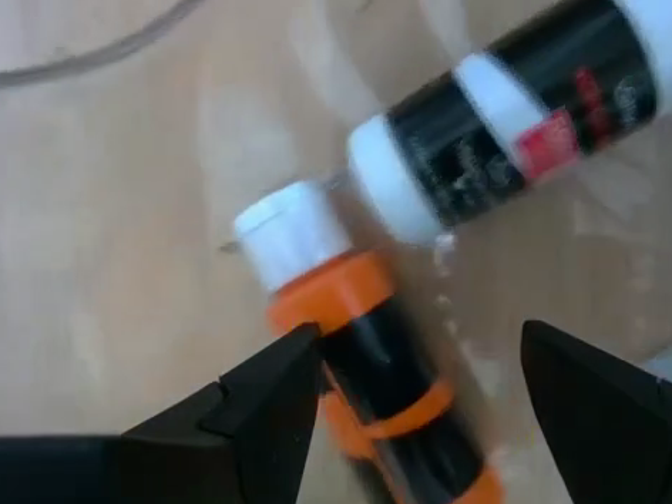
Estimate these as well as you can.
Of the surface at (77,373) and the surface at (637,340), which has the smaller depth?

The surface at (637,340) sits closer.

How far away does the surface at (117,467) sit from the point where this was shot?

The camera is 1.5 in from the surface at (117,467).

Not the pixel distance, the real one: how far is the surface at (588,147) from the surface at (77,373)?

approx 7.1 in

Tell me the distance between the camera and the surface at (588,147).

Somewhere near 3.8 in.

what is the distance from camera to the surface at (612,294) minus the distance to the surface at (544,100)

About 0.8 in further away.

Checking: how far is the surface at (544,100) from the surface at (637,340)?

Looks like 2.6 in.

